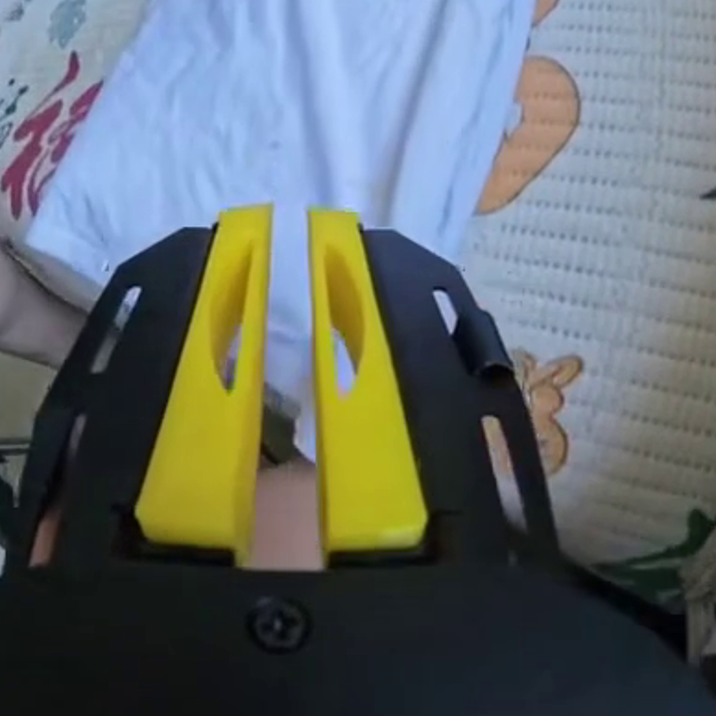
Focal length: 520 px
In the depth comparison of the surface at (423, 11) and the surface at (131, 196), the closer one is the surface at (423, 11).
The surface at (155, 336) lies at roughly 8.3 cm from the camera.
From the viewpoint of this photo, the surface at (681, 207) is 18.4 cm away.
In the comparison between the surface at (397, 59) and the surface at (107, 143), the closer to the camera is the surface at (397, 59).
